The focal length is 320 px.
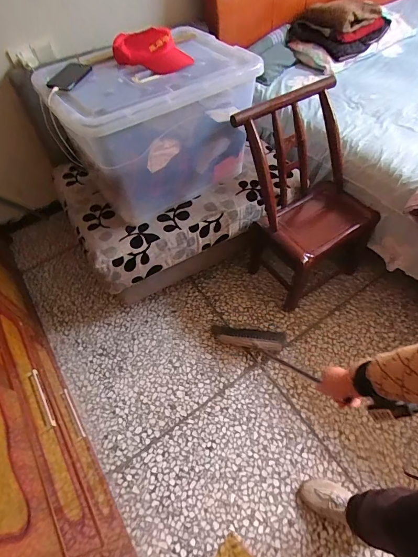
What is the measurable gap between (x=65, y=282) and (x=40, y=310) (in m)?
0.173

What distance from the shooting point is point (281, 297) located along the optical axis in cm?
140.3

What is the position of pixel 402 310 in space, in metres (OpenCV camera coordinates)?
(0.774, 0.127, 1.266)

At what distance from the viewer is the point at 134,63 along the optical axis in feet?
3.499

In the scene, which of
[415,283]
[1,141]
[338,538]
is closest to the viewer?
[338,538]

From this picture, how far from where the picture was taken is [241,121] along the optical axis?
1007 mm

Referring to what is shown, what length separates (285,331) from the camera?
131.1 cm

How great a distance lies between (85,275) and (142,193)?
648 millimetres

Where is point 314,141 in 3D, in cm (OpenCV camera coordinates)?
(38.8, -50.3, 116.4)

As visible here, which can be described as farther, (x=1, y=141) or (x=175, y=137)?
(x=1, y=141)

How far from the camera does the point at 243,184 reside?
1.239 meters

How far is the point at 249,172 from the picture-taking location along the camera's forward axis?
51.27 inches

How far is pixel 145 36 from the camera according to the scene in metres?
1.007

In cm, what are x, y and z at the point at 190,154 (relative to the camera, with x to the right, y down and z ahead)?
(-6.2, -42.5, 108.6)

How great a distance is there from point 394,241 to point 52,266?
1512 mm

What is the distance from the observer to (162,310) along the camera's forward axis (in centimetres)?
139.3

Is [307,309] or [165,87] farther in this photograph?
[307,309]

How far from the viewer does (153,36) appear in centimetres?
100.3

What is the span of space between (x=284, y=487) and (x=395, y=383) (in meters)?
0.773

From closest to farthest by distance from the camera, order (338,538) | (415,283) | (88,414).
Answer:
(338,538) → (88,414) → (415,283)

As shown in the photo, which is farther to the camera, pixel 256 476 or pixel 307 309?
pixel 307 309

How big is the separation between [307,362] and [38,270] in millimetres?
1298

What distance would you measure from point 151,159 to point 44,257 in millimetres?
902
